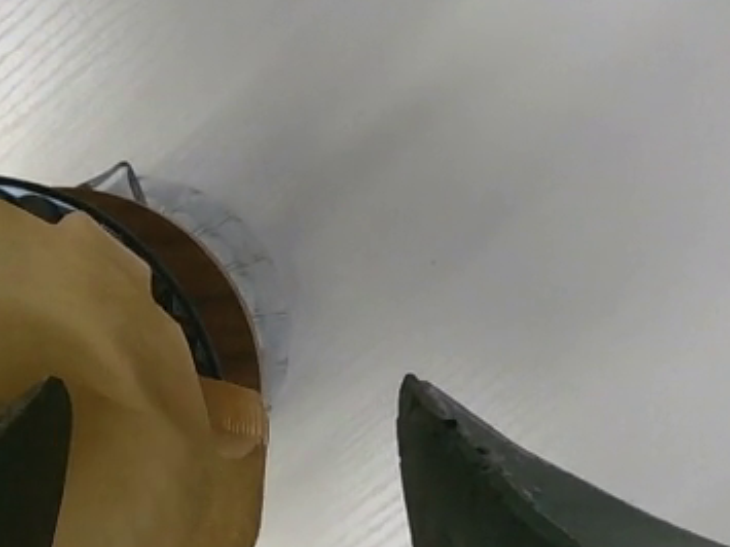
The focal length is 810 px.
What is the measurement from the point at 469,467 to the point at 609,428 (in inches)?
8.49

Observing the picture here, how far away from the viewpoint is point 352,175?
0.974 ft

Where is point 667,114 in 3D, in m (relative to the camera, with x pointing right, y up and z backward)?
(0.106, 0.056, -0.301)

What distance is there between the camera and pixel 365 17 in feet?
0.967

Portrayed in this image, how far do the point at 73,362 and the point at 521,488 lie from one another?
0.252 ft

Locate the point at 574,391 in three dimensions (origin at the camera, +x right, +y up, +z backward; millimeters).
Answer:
(75, -43, -304)

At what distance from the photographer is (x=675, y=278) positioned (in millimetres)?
304

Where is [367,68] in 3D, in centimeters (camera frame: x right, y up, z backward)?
(0.0, 7.4, -29.5)

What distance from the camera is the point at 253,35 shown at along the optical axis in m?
0.293

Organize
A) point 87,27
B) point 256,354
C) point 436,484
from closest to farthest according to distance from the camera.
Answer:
point 436,484 < point 256,354 < point 87,27

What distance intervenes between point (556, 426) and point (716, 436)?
0.057 meters

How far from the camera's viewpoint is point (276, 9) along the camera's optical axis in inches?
11.53

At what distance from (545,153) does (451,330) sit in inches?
2.82

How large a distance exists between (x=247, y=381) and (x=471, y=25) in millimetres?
168

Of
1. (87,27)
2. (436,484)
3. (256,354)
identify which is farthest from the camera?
(87,27)

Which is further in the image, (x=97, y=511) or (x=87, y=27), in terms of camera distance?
(x=87, y=27)

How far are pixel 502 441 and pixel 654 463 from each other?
217 mm

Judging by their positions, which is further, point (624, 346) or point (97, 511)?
point (624, 346)

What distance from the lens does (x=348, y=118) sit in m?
0.296

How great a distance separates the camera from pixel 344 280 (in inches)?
11.75

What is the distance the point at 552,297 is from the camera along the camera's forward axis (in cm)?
30.2

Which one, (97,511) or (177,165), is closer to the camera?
(97,511)

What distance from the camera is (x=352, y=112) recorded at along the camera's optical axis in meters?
0.296
